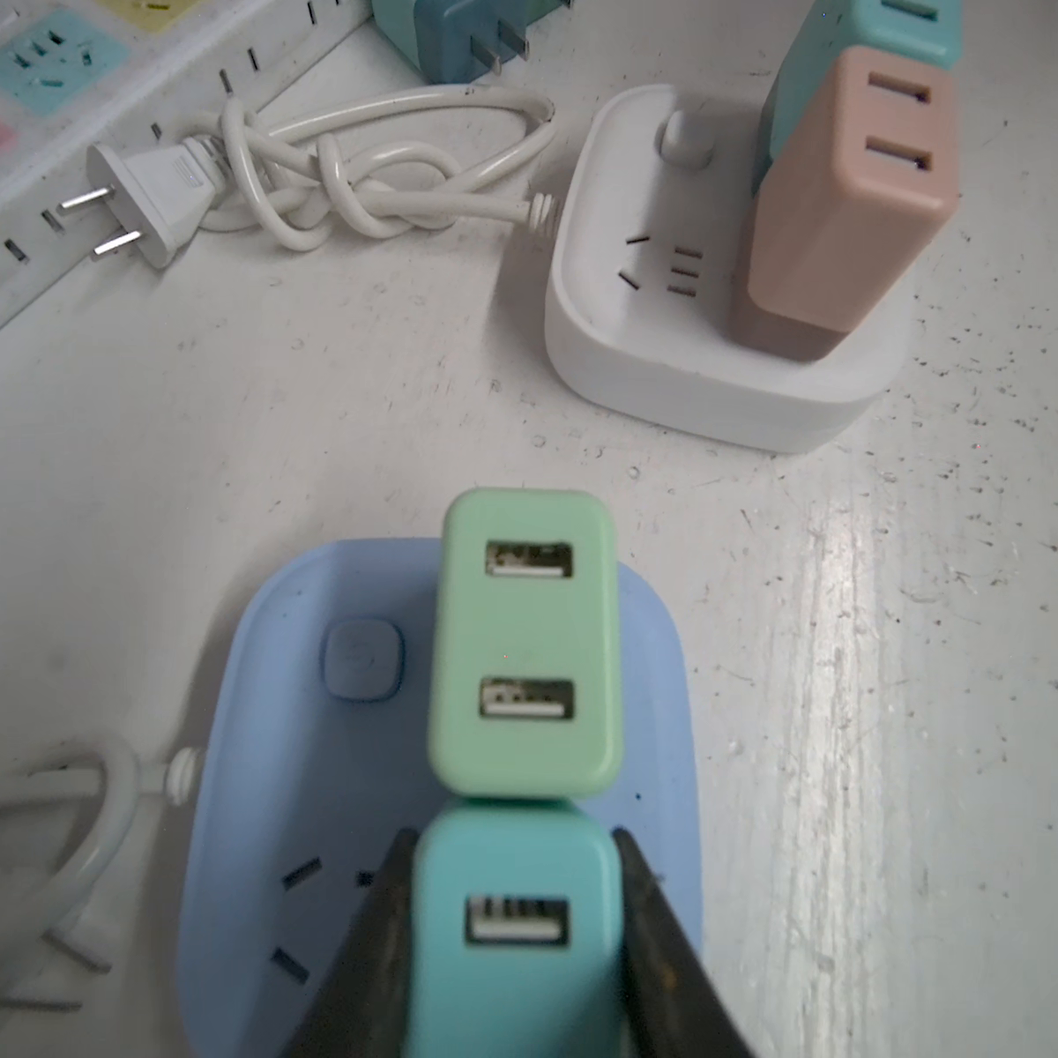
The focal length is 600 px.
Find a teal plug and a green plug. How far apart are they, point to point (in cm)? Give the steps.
Teal plug: at (516, 924), depth ≈ 7.1 cm
Green plug: at (525, 642), depth ≈ 8.0 cm
Offset in the image plane ≈ 3.0 cm
Depth offset = 8.0 - 7.1 = 0.9 cm
Straight-line distance = √(offset in the image plane² + depth offset²) = √(3.0² + 0.9²) = 3.1 cm
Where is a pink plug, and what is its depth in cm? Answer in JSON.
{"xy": [851, 192], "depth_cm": 11.0}
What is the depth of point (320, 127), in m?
0.211
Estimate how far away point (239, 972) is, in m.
0.108
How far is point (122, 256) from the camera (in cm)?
19.3
